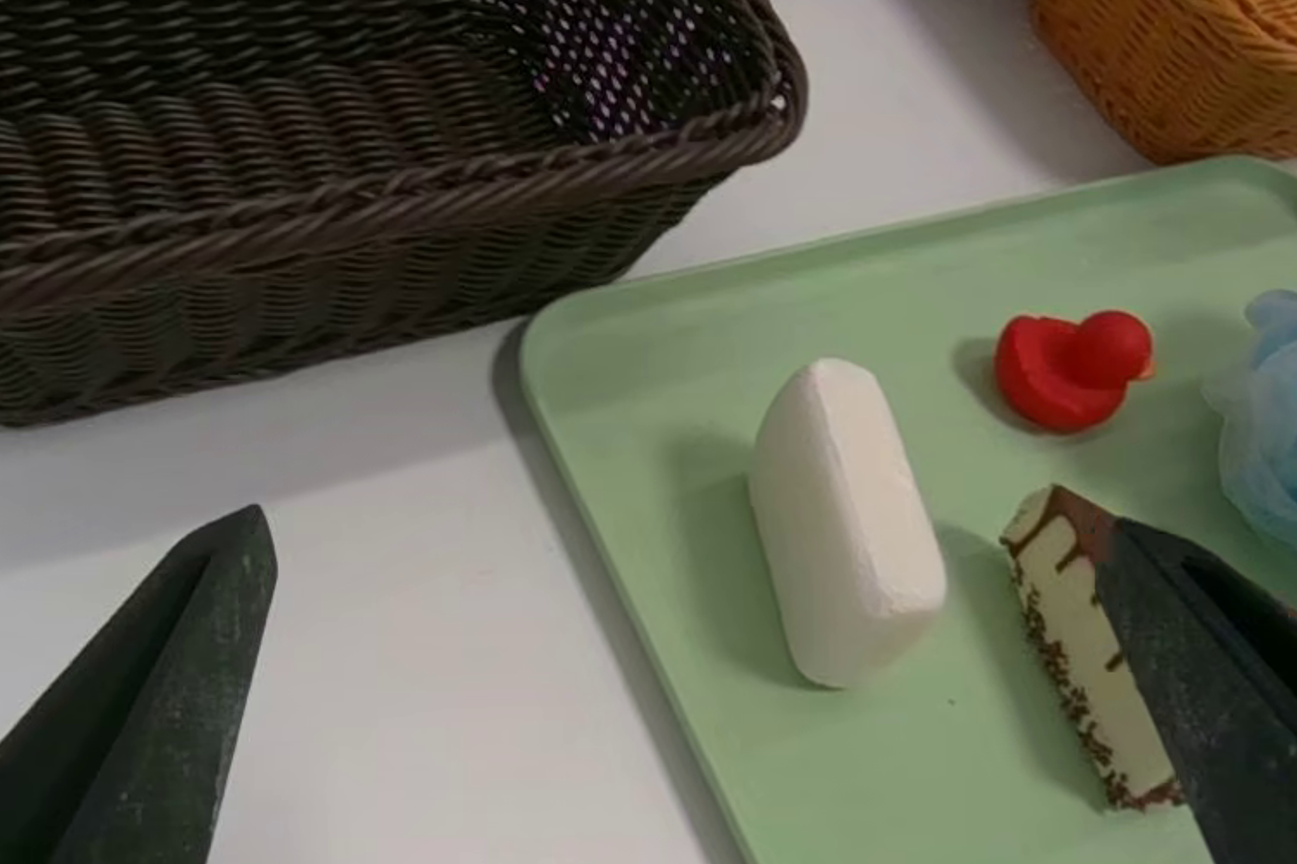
Along its longest axis, how long is the white soap bar near x=854, y=560? A rough figure will do. Reply in plain English.
Answer:
End to end, the white soap bar near x=854, y=560 spans about 9 cm.
ok so the dark basket and the white soap bar near x=854, y=560, which one is further away from the camera in this shot
Reply in plain English.
Answer:
Depth comparison of the dark basket and the white soap bar near x=854, y=560: the farther is the dark basket.
If I drew a straight line from the white soap bar near x=854, y=560 to the dark basket near x=118, y=180, how long would it be? A rough figure will do. Reply in plain English.
Answer:
Between the white soap bar near x=854, y=560 and the dark basket near x=118, y=180, the distance is 29 cm.
